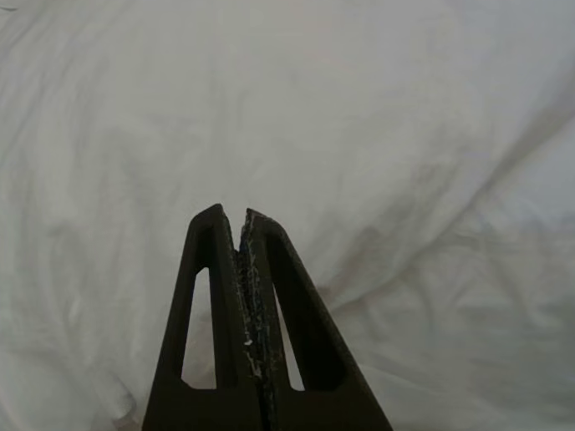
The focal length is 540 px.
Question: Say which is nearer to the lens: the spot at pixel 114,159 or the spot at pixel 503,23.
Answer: spot at pixel 114,159

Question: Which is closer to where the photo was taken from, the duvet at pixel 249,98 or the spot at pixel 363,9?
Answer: duvet at pixel 249,98

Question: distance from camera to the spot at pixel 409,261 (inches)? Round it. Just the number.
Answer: 14

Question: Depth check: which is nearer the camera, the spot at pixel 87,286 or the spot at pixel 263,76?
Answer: spot at pixel 87,286

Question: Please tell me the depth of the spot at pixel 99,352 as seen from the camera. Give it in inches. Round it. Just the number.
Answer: 10

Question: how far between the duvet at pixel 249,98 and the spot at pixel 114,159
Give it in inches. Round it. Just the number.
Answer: 3

